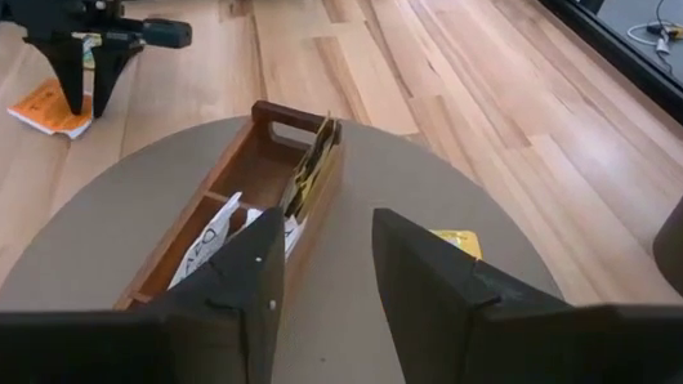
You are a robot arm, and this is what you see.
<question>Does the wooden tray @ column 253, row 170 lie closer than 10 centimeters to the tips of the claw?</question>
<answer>no</answer>
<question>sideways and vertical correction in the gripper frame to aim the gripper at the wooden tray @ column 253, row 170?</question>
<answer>left by 4.2 centimeters and down by 6.9 centimeters</answer>
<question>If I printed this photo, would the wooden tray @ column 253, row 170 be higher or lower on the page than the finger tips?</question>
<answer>higher</answer>
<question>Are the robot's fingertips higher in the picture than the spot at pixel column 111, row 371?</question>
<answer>yes</answer>
